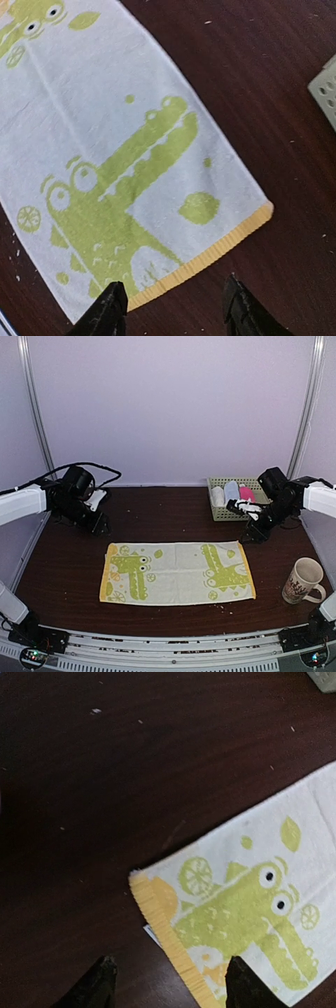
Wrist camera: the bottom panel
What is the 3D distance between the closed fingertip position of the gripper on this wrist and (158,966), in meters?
0.141

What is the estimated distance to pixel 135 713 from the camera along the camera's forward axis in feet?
0.798

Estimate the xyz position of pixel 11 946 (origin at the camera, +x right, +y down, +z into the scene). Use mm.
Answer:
(-170, 114, 198)

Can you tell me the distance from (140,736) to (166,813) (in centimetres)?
9.2

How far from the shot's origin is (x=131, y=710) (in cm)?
24.3

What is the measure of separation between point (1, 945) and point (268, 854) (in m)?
0.309

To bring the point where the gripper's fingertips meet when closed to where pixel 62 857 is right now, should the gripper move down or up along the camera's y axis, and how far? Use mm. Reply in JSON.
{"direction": "up", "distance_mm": 39}

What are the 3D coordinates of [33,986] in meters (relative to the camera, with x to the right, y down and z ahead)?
(-0.148, 0.160, 0.195)

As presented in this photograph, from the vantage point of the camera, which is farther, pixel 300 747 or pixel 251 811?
pixel 300 747

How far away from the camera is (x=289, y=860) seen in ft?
0.776

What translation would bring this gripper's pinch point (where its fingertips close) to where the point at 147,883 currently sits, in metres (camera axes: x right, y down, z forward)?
(-0.020, -0.015, 0.127)

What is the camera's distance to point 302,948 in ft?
0.744

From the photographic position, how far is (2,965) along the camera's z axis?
0.634 feet

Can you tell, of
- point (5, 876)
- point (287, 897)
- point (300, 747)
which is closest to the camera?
point (5, 876)

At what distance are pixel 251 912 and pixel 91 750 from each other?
24.1 cm

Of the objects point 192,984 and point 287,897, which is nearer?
point 192,984

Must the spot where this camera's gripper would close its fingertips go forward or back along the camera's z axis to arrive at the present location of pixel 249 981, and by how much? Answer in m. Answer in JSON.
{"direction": "back", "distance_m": 0.024}

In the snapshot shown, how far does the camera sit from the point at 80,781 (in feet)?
0.746

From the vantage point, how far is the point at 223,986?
0.212 metres

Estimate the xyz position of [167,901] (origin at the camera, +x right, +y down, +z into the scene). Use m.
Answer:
(-0.001, 0.059, 0.219)

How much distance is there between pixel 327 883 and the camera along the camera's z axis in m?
0.239

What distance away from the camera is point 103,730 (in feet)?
0.777

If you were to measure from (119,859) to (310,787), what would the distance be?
24.3 cm

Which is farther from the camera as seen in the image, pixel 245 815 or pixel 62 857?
pixel 245 815

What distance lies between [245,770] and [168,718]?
10.5cm

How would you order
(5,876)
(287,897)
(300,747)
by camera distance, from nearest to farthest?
(5,876), (287,897), (300,747)

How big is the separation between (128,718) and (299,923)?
303 mm
